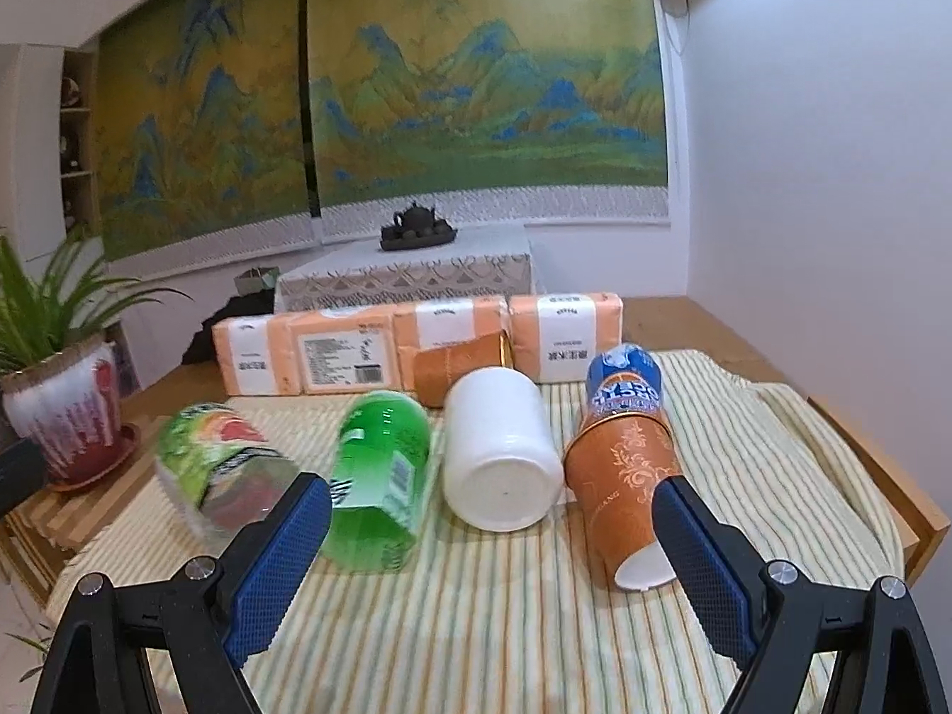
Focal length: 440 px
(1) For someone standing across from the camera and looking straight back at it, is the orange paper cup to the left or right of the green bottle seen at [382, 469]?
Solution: Left.
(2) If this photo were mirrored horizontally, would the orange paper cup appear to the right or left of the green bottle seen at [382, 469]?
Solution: Left.
